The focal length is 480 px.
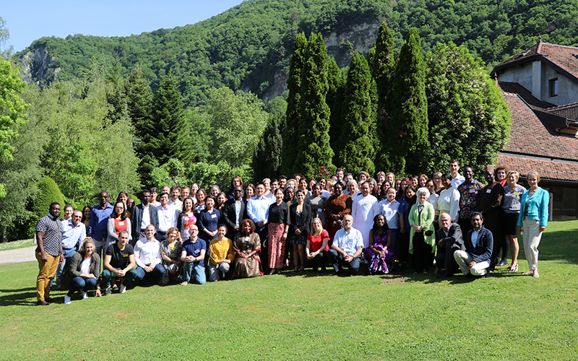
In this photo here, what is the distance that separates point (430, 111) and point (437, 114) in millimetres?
440

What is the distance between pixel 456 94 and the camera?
2033 cm

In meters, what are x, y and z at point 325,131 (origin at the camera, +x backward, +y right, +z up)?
(-21.56, 1.63, 2.18)

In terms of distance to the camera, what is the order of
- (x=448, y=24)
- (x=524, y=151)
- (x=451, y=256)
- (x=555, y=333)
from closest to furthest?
(x=555, y=333)
(x=451, y=256)
(x=524, y=151)
(x=448, y=24)

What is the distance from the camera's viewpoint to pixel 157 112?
4869 centimetres

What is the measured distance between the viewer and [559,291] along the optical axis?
796cm

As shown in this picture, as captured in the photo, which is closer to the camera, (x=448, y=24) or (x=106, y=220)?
(x=106, y=220)

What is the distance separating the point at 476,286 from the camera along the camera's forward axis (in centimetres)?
852

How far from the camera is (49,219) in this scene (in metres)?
9.34

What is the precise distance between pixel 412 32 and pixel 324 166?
718 cm

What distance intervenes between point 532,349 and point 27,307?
866cm

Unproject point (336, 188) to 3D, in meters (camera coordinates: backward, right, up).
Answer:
(-10.85, 1.06, -0.17)

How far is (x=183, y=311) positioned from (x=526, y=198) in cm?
641

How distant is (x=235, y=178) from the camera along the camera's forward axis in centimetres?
1106

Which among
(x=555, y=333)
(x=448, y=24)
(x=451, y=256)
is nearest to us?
(x=555, y=333)

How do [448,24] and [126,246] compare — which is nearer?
[126,246]

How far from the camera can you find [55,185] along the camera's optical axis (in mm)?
31016

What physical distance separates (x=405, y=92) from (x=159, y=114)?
3312cm

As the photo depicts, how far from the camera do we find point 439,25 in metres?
67.6

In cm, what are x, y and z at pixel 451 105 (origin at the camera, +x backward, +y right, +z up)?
(-2083, 699, 326)

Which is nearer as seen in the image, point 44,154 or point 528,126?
point 528,126

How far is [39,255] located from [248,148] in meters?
41.8

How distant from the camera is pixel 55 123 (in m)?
34.4
